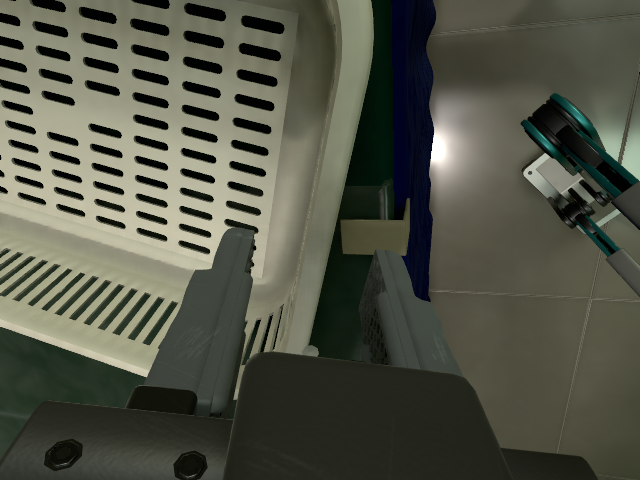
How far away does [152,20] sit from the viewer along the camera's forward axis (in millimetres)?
215

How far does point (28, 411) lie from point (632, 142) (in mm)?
1077

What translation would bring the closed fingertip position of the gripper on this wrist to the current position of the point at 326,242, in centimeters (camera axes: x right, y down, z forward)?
(0.7, -1.1, 1.5)

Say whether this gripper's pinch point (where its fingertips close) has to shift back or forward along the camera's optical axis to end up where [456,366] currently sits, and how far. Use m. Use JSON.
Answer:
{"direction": "back", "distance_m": 0.053}

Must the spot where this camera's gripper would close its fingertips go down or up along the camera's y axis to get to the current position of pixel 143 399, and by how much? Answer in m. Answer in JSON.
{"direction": "down", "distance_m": 0.018}

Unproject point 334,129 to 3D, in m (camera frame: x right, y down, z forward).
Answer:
(0.005, -0.040, 0.150)

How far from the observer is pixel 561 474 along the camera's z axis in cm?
7.2

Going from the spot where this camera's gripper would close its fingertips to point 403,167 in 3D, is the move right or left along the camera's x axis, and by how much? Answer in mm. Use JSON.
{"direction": "right", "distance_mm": 52}

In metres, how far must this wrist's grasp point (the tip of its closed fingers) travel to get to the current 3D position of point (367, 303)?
0.025

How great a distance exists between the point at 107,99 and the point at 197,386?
214 mm

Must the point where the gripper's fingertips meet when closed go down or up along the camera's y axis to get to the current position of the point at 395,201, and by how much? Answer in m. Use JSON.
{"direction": "up", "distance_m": 0.034}

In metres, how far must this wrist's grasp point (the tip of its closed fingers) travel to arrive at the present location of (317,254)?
0.018

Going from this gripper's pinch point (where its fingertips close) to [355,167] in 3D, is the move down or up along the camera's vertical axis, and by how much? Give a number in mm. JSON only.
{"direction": "up", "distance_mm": 51}

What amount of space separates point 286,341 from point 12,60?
22.9 cm

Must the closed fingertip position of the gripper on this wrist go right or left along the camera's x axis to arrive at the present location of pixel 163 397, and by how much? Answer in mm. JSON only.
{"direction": "left", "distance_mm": 26}

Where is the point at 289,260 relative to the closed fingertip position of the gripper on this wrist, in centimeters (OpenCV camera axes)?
(-1.5, 0.1, 9.9)

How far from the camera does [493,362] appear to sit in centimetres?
114.6

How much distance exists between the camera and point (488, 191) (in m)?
0.953

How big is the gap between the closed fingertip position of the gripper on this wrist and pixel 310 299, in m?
0.031

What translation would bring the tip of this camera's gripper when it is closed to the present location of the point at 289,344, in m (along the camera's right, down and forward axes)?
(-0.011, 0.038, 0.042)
